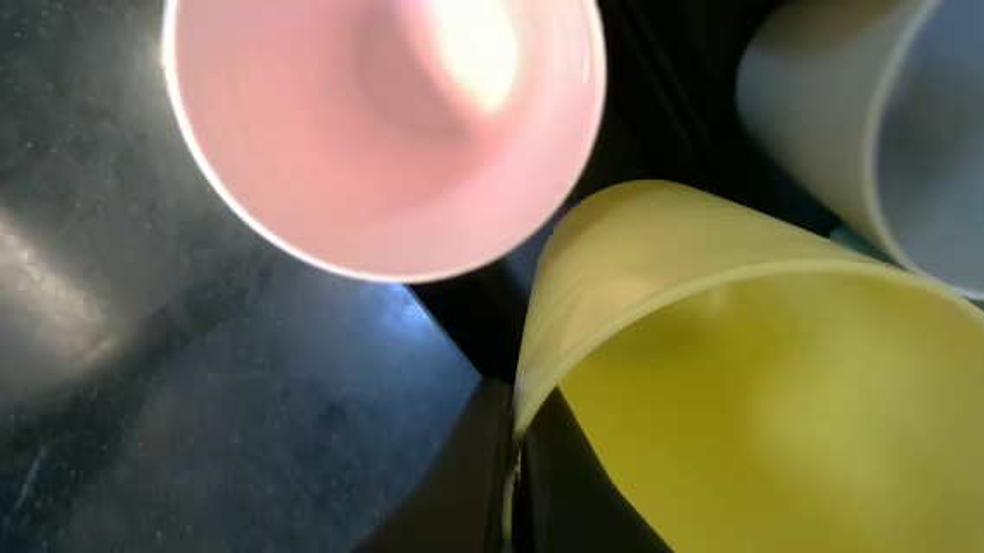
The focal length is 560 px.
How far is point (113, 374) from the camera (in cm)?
21.0
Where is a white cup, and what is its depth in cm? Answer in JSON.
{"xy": [881, 50], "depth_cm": 10.7}
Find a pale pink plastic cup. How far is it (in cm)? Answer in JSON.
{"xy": [384, 54], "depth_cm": 15.9}
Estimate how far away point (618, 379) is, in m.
0.155
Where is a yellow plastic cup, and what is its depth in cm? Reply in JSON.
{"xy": [803, 396], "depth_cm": 12.3}
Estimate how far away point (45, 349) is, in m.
0.205
